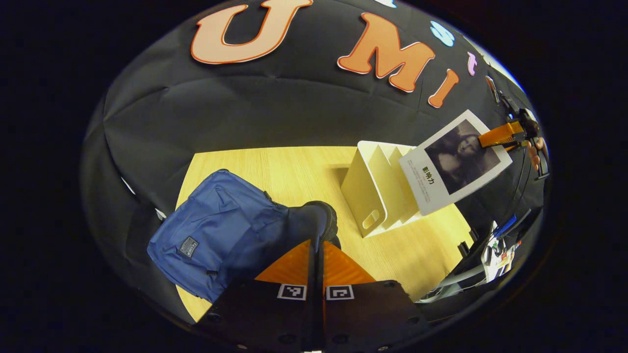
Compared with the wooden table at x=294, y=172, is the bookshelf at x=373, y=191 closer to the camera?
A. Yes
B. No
A.
